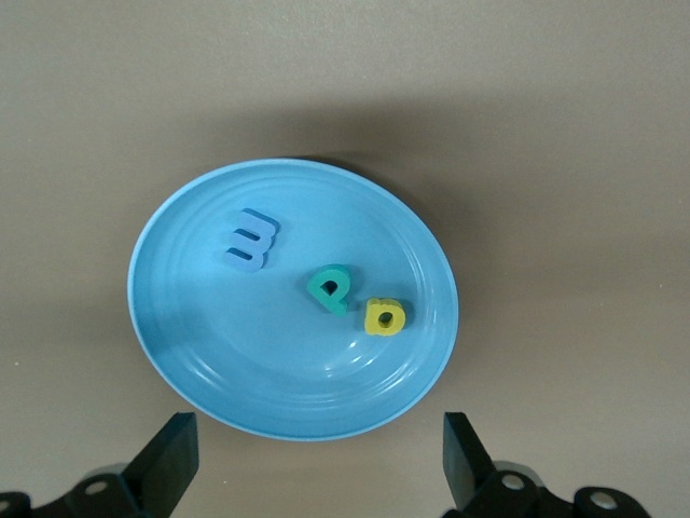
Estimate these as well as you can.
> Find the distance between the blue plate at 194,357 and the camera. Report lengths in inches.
10.9 inches
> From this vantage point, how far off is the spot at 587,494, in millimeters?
98 millimeters
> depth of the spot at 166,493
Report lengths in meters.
0.124 meters
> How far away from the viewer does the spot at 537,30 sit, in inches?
8.1 inches
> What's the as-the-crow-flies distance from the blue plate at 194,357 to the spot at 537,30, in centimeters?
27.5 centimeters
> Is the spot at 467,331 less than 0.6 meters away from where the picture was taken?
Yep
